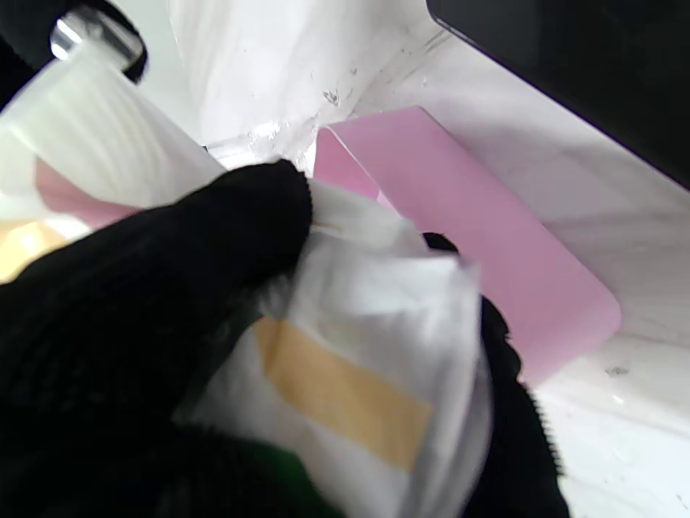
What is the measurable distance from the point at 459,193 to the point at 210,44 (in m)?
0.501

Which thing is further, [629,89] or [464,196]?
[464,196]

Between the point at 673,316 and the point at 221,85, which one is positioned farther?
the point at 221,85

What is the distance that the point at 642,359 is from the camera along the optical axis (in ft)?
0.571

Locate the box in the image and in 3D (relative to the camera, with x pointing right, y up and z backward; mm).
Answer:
[473,237], at (52, 9, -171)

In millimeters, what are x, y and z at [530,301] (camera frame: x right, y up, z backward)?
(69, -16, -158)

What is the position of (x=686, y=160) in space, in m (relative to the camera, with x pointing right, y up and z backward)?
(0.098, 0.028, -0.126)

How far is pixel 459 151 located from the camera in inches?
8.10

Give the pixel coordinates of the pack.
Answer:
(343, 359)

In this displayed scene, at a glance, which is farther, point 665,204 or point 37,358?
point 665,204

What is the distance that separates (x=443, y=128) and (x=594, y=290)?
0.346 feet

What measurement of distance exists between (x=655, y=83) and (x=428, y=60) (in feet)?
0.362

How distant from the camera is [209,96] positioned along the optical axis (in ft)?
2.064

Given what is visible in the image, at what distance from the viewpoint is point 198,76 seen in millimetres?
654

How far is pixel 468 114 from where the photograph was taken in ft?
0.664

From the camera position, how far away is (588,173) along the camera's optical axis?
0.541 feet

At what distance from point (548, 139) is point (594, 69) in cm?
3.8

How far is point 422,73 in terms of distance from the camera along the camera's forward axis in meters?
0.218

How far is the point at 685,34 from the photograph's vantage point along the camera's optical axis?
0.117 metres
